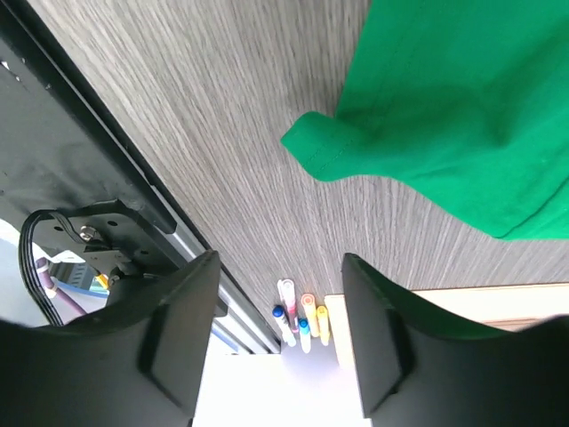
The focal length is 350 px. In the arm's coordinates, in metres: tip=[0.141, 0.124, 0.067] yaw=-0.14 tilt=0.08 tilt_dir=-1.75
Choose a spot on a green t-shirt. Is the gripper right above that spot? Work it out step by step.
Green t-shirt: at (453, 108)
Where the gripper would land: (281, 158)
Gap right in the picture ≈ 0.073 m
Gap up in the picture ≈ 0.041 m
Picture right, in the arm's axes = (cos(yaw), sin(yaw)) = (cos(-0.14), sin(-0.14)) = (0.990, -0.140)
Picture up, in the arm's axes = (-sin(yaw), cos(yaw)) = (0.140, 0.990)
Move = gap right * picture right + gap up * picture up = 0.073 * (0.990, -0.140) + 0.041 * (0.140, 0.990) = (0.078, 0.030) m
Target = tip + move = (0.141, 0.124) + (0.078, 0.030) = (0.219, 0.154) m
Length of the move = sqrt(0.078^2 + 0.030^2) = 0.084 m
Lined up (within 0.02 m)? 0.084 >= 0.02, so no
